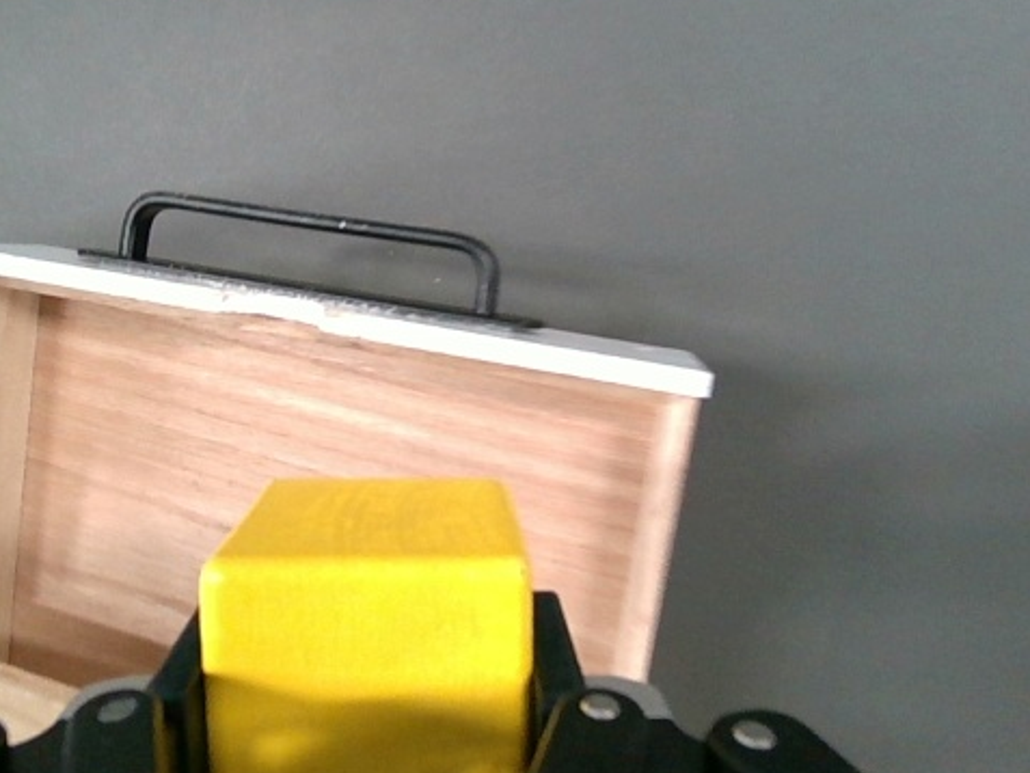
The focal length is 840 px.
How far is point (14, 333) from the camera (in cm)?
39.8
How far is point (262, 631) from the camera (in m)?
0.119
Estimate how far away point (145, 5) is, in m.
0.486
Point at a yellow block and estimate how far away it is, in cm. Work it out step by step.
Pixel: (366, 659)
Opposite edges: (201, 671), (534, 671)
Size in pixels = 534 - 201 = 333 px
Actual size ≈ 4.8 cm
Depth = focal length · actual size / size in pixels = 840 · 4.8 / 333 = 12.1 cm
